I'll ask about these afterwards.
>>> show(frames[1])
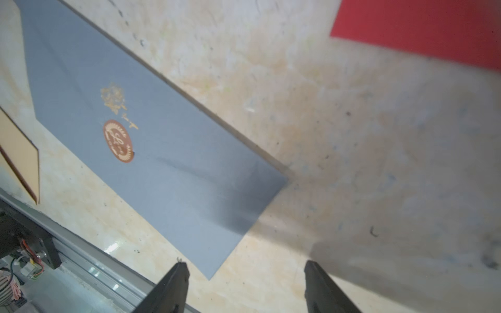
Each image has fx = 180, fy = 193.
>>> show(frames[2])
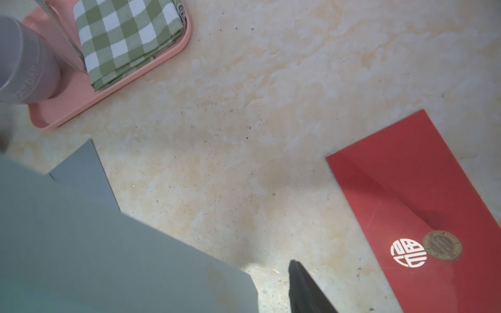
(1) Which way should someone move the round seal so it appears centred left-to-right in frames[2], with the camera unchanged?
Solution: left
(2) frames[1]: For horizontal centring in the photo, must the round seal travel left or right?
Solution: right
